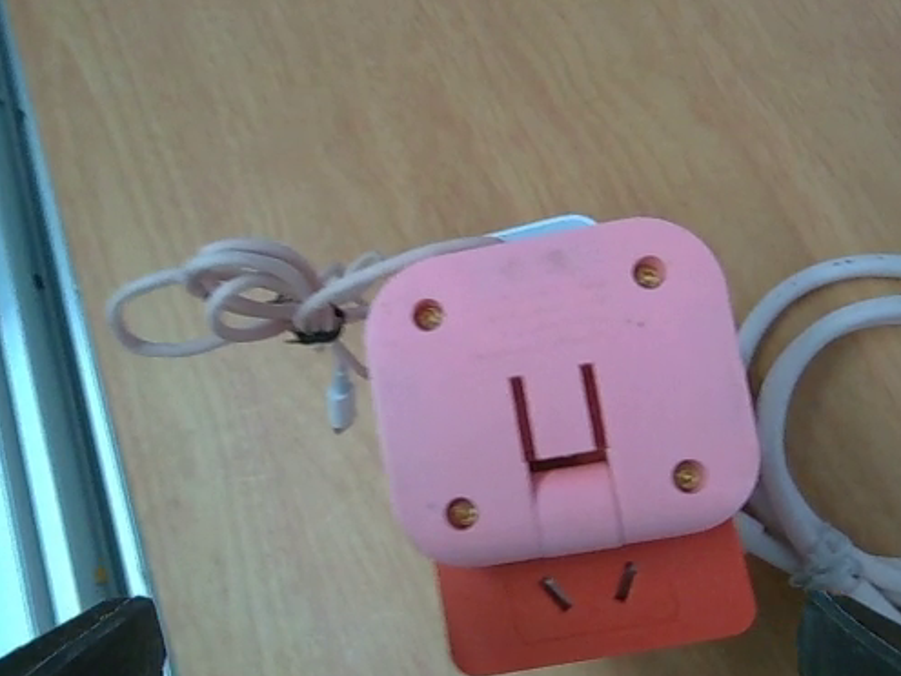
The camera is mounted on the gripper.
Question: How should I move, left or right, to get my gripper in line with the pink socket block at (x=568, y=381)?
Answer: right

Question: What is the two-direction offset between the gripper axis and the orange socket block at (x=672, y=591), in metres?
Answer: right: 0.037, down: 0.022

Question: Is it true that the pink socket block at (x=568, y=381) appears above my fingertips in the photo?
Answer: yes

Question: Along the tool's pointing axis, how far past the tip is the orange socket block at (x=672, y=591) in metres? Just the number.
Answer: 0.033

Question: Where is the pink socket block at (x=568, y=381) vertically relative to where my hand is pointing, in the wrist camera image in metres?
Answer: up: 0.018

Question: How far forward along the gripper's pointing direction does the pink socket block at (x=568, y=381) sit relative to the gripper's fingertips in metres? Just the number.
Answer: 0.041

